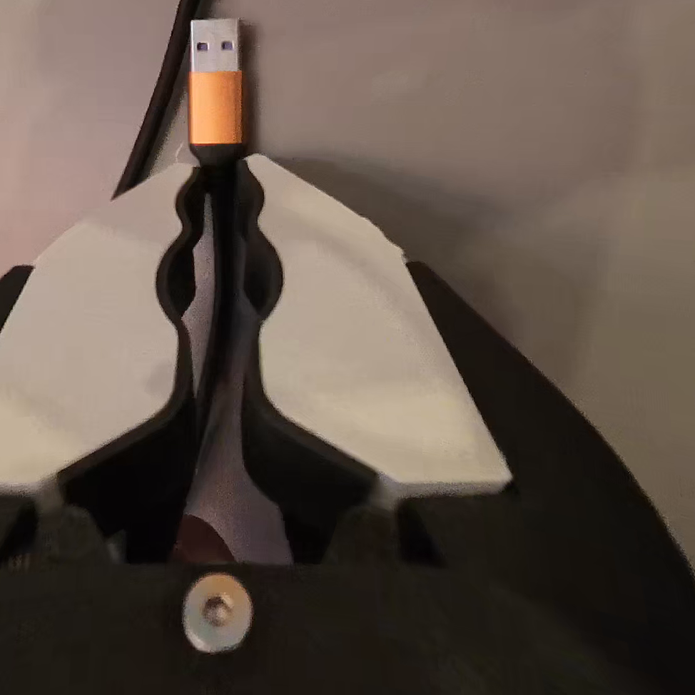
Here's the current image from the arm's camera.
Measured from the camera, the farther of the orange USB-A plug at (215, 99) and point (53, 435) is the orange USB-A plug at (215, 99).
The depth of point (486, 363) is 85 mm.
Between point (531, 678) and point (592, 110), the more distant from the lens is point (592, 110).
Point (519, 560) is at a depth of 68 mm.
The real-world distance between the orange USB-A plug at (215, 99) and point (531, 678) is approximately 114 mm.
Measured from the camera, point (489, 518) is 70 mm away.
Point (500, 354) is at a depth of 87 mm.
